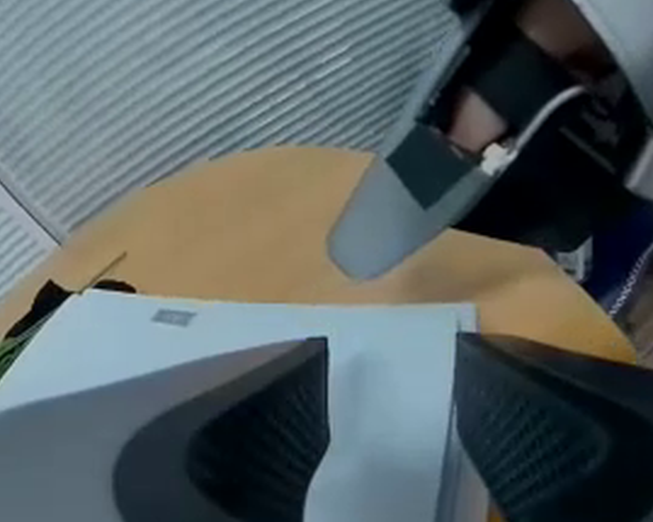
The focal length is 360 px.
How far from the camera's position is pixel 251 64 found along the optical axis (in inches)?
22.34

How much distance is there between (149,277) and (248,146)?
35.2 cm

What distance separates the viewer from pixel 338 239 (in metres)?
0.147

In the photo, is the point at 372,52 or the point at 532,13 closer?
the point at 532,13

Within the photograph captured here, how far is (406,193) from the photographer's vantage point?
11.8 cm

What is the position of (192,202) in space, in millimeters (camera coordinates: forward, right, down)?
(467, -173, -69)

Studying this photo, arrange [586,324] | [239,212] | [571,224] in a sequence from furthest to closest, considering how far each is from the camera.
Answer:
[239,212] > [586,324] > [571,224]

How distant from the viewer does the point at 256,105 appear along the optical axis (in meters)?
0.616

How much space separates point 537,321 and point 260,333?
13.6 cm

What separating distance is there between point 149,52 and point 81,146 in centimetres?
21.0

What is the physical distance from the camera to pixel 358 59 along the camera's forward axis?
0.602 m

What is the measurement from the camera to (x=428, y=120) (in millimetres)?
103

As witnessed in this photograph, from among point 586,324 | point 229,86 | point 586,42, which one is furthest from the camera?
point 229,86

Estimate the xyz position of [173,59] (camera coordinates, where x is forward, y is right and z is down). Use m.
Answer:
(0.533, -0.265, -0.315)

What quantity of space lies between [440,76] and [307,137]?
613mm

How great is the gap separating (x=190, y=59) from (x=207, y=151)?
0.168 metres

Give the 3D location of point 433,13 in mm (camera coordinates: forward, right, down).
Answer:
(569, 195, -469)

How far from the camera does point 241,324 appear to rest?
0.201 metres

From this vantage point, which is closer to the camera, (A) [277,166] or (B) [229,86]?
(A) [277,166]

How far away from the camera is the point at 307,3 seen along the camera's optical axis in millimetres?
521

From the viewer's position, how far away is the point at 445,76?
0.094 metres

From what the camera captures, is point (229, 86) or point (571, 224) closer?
point (571, 224)

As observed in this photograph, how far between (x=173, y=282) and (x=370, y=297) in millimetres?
220
